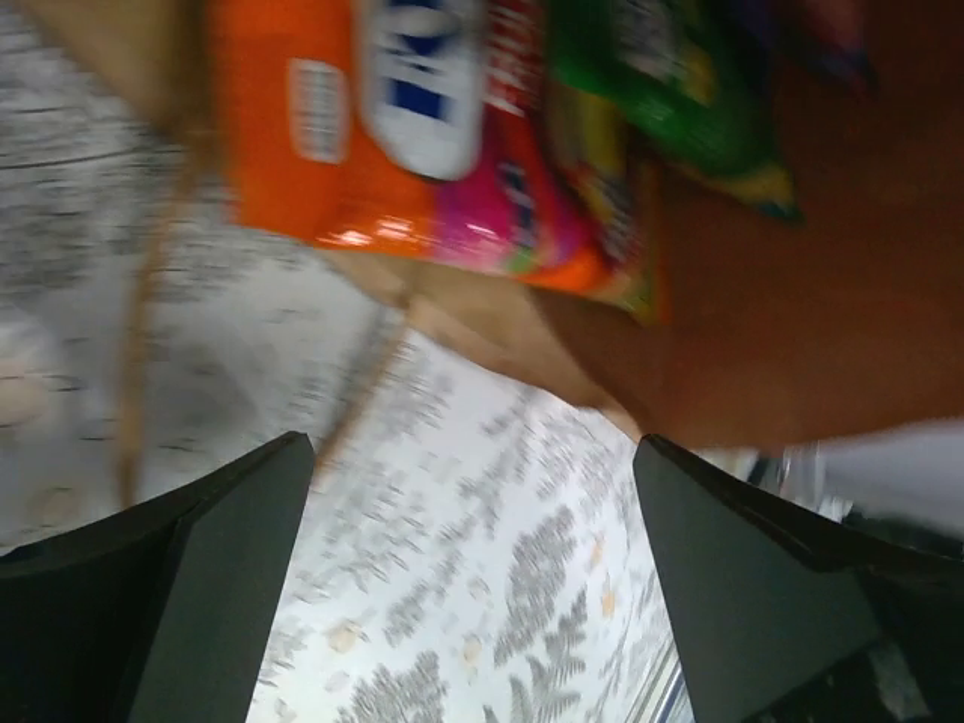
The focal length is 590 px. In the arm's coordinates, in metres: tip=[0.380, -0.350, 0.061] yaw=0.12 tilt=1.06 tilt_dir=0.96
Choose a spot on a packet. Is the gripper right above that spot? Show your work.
Packet: at (654, 56)
Where the gripper would land: (360, 415)
Gap right in the image ~ 0.053 m
Gap up in the image ~ 0.101 m
Image right, in the arm's axes = (cos(yaw), sin(yaw)) = (cos(0.12), sin(0.12)) = (0.993, 0.120)
Image up, in the arm's axes = (-sin(yaw), cos(yaw)) = (-0.120, 0.993)
Move = gap right * image right + gap up * image up = 0.053 * (0.993, 0.120) + 0.101 * (-0.120, 0.993) = (0.041, 0.107) m
Target = tip + move = (0.380, -0.350) + (0.041, 0.107) = (0.421, -0.243) m
Distance to move = sqrt(0.041**2 + 0.107**2) = 0.115 m
Lined up (within 0.02 m)? 0.115 >= 0.02, so no
